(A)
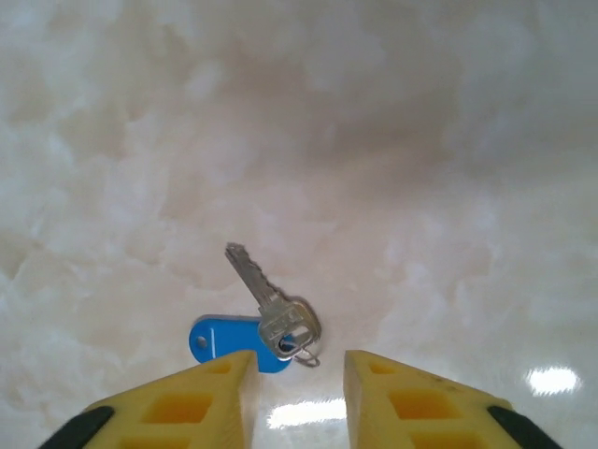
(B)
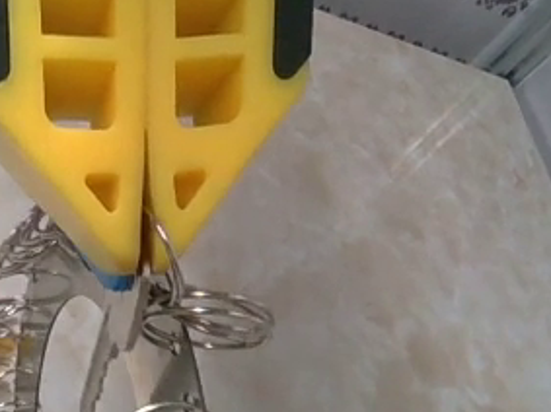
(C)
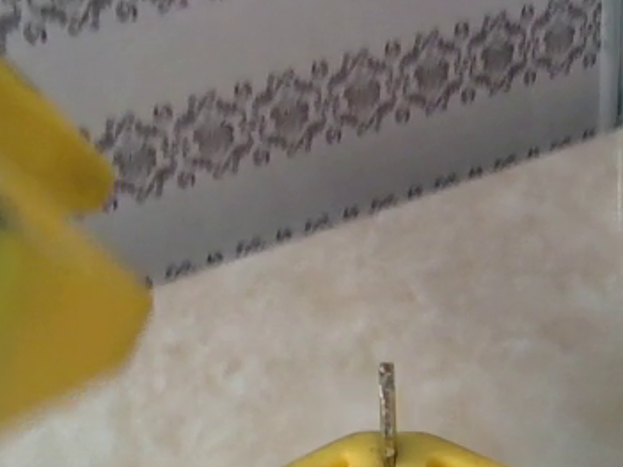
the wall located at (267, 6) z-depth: 49.6 centimetres.
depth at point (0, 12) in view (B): 9.9 centimetres.
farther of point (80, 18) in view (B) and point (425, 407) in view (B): Point (425, 407) in view (B).
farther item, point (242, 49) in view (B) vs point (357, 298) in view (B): Point (357, 298) in view (B).
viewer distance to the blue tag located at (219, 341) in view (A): 16.4 centimetres.
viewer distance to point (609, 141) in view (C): 54.3 centimetres.
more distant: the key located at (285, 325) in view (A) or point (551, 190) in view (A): The key located at (285, 325) in view (A).
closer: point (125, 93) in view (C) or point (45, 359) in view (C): Point (45, 359) in view (C).
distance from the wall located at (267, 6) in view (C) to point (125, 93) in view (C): 11.7 centimetres.
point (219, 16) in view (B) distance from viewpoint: 11.7 centimetres.
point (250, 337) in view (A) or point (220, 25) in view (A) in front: Point (220, 25) in view (A).
